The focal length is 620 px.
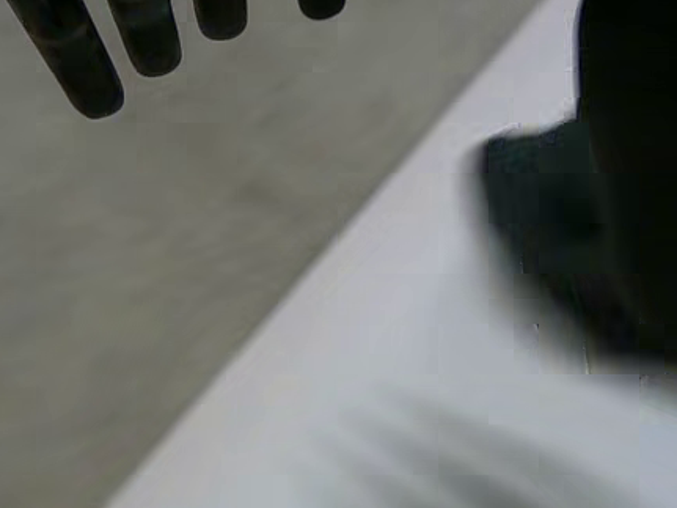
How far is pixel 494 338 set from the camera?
0.484m

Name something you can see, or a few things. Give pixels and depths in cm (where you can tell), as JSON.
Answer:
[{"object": "garment", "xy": [519, 194]}, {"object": "grey floor", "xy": [69, 342], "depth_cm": 59.9}]

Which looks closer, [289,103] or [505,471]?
[505,471]

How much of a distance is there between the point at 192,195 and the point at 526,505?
441mm

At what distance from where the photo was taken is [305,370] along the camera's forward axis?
0.588 m

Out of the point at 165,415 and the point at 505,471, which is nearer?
the point at 505,471

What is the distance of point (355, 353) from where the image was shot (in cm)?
56.6

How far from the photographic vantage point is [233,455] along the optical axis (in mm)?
561

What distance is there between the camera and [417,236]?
2.105ft

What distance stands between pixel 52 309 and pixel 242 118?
273 mm

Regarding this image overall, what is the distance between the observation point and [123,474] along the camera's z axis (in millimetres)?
626

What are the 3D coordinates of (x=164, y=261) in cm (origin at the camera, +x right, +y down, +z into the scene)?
(-18.0, 0.8, 63.6)

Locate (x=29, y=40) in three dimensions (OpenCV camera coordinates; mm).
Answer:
(-289, -199, 571)

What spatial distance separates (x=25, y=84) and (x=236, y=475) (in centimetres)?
40.8

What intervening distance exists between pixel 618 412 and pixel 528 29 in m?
0.624

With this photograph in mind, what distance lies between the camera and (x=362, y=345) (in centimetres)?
56.9

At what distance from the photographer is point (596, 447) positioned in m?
0.365

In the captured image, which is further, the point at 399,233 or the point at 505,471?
the point at 399,233
